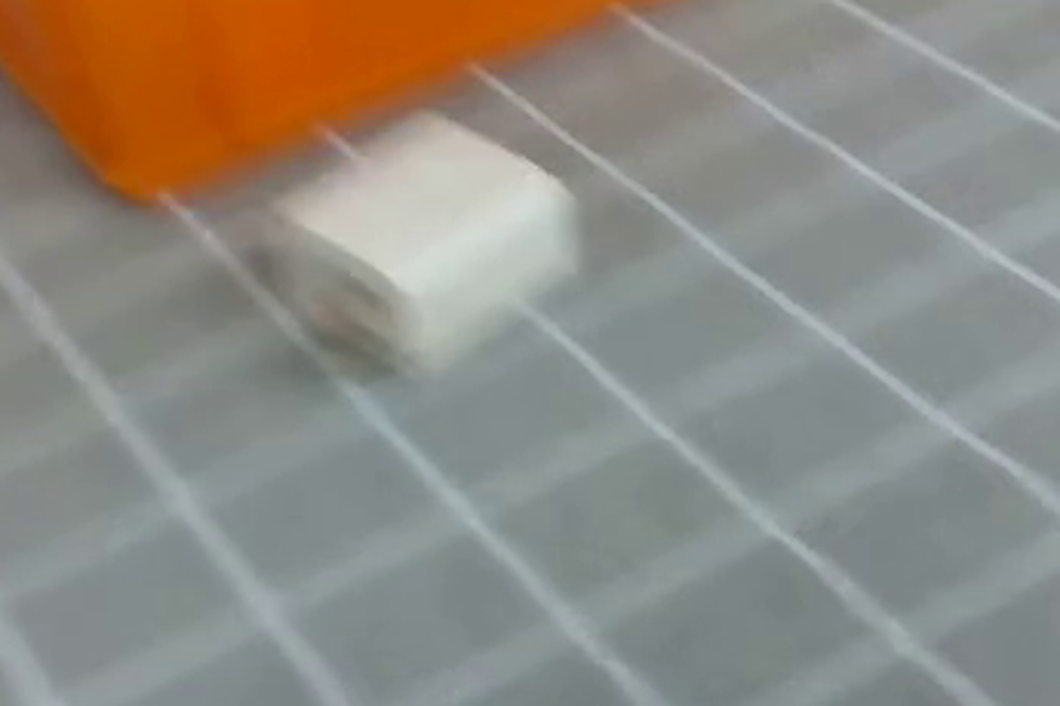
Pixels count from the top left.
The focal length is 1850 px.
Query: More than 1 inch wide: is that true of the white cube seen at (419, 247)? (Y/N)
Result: Y
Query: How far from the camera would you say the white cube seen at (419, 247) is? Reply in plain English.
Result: The z-distance from the camera to the white cube seen at (419, 247) is 420 millimeters.
